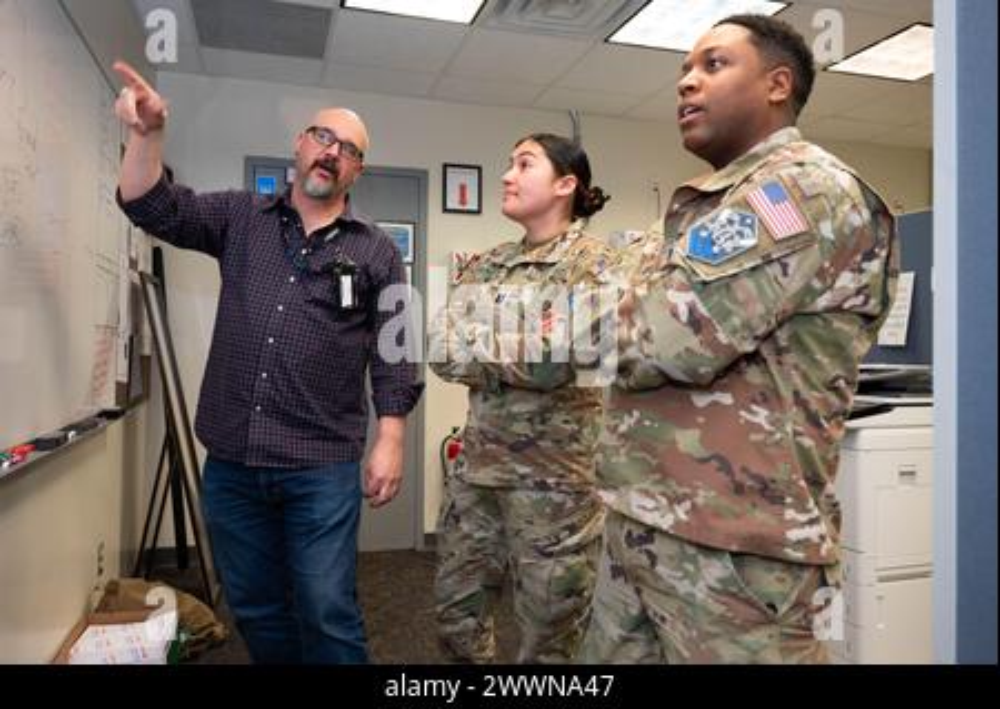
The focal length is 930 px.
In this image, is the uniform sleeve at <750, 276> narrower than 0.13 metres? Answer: no
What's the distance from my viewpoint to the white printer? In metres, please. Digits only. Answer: 2.42
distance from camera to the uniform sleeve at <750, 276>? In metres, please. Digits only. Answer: 1.56
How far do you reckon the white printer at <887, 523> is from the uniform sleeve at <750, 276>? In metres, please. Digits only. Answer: 1.19
